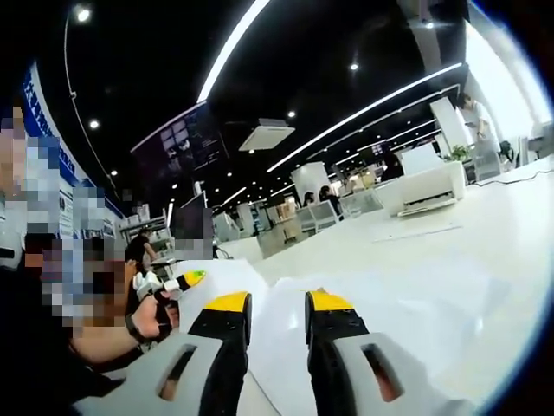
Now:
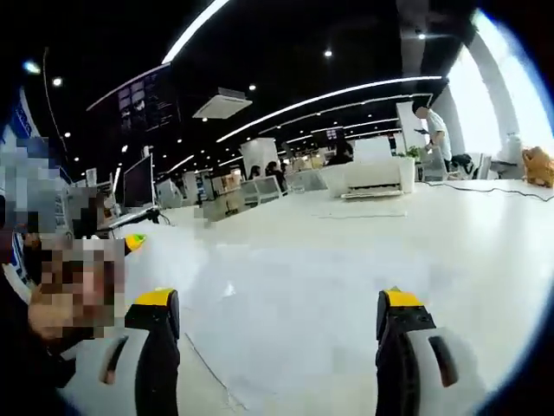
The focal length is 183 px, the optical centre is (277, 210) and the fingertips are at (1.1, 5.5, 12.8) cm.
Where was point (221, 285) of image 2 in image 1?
[283, 318]
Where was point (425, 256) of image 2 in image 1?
[483, 267]
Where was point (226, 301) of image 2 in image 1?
[290, 333]
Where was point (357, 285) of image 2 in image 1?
[419, 308]
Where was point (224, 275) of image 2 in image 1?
[286, 307]
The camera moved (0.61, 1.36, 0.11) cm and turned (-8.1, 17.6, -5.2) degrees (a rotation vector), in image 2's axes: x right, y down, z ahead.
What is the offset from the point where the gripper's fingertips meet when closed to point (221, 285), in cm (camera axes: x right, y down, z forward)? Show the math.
Match in image 1: (283, 318)
Lens distortion: too large to triangulate
Depth ≈ 30.6 cm
Right of the camera ≈ -10.4 cm
Down from the camera ≈ 13.8 cm
From the fingertips = (right, down, depth) − fingertips = (-10.4, 13.8, 30.6) − (1.1, 5.5, 12.8) = (-11.5, 8.3, 17.8) cm
Would the fingertips close on that exact spot? no
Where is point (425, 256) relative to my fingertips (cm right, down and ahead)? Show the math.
Match in image 1: (483, 267)
Lens distortion: too large to triangulate
Depth ≈ 21.4 cm
Right of the camera ≈ 23.6 cm
Down from the camera ≈ 7.3 cm
From the fingertips = (right, down, depth) − fingertips = (23.6, 7.3, 21.4) − (1.1, 5.5, 12.8) = (22.5, 1.8, 8.6) cm
Would the fingertips close on that exact spot? no
